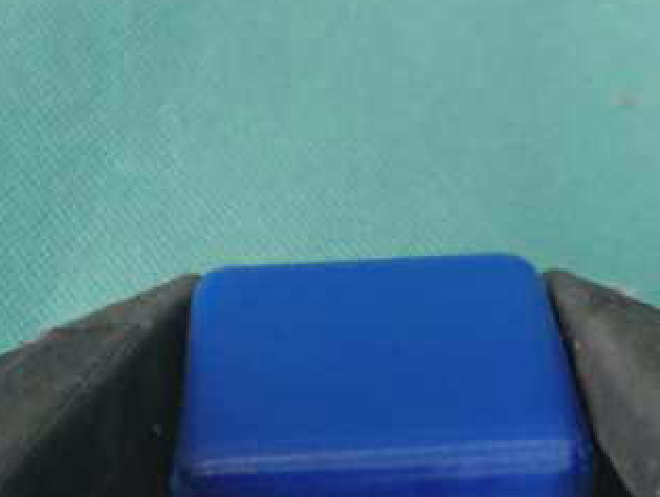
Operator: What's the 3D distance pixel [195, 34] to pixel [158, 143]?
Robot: around 2.5 cm
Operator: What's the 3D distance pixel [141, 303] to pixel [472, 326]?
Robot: around 3.4 cm
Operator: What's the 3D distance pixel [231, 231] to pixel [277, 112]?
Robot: around 2.7 cm
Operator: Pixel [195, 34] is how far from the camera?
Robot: around 28.0 cm
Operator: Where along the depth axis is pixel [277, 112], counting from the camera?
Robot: around 27.7 cm
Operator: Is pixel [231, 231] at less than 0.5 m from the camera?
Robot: yes
